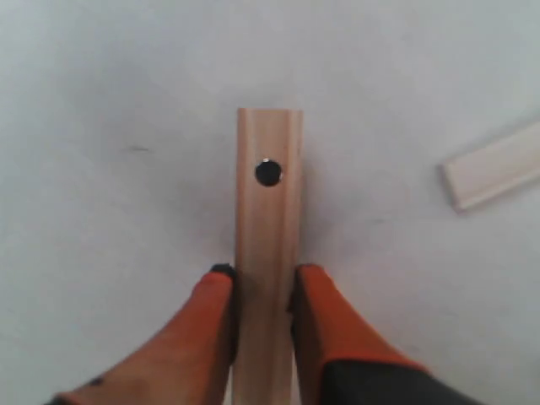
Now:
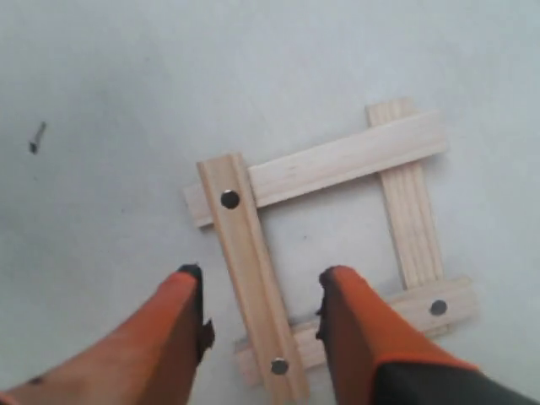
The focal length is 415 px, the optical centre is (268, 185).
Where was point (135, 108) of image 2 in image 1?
[393, 100]
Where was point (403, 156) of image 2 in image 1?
out of view
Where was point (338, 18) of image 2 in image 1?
out of view
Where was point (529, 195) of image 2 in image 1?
out of view
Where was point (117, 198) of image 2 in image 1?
[381, 210]
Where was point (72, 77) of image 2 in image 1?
[320, 77]
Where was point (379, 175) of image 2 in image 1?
out of view
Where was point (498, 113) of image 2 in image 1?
out of view
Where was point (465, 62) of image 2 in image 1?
out of view
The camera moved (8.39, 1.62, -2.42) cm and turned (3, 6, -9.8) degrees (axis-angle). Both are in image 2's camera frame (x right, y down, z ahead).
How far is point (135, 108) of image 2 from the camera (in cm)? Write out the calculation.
Same point in image 1: (393, 100)
Lens distortion: small
Without the rotation = (393, 100) rotated by (-3, -6, 9.8) degrees = (357, 142)
Shift in x = 357 − 135 = 222 px
Pixels from centre = 357 − 268 = 89 px
Depth = (focal length × move right − pixels from centre × move ahead) ÷ shift = (415 × 8.39 − 89 × (-2.42)) ÷ 222 = (3481.85 − (-215.38)) ÷ 222 = 3697.23 ÷ 222 = 16.7 cm
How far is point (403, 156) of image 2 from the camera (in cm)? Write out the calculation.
Same point in image 1: out of view, so can't triangulate
Depth ≈ 16.6 cm
